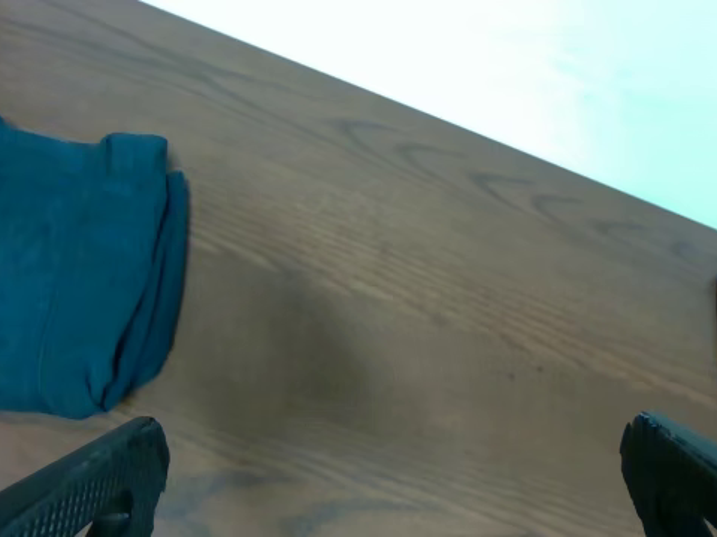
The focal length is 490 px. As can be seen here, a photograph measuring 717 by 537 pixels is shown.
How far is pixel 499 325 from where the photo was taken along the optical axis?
20.52 inches

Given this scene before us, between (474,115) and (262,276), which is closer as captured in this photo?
(262,276)

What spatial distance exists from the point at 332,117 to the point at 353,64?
0.09 m

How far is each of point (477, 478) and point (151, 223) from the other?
0.36 meters

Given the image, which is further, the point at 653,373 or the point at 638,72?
the point at 638,72

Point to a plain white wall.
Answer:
(587, 90)

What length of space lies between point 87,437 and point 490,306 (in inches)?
15.39

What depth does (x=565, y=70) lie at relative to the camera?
24.11 inches

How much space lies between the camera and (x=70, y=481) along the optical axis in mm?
71

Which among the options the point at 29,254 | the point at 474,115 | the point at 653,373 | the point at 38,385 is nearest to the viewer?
the point at 38,385

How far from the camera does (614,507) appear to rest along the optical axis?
1.426 ft

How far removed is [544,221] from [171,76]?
509 mm

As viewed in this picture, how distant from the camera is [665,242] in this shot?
695mm

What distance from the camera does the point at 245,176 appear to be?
1.785ft

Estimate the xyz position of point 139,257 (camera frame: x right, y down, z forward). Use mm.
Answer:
(-177, -9, 408)

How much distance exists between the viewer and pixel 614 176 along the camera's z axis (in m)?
0.72

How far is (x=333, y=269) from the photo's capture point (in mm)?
506

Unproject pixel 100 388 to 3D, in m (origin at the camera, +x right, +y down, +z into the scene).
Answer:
(-0.176, 0.082, 0.344)
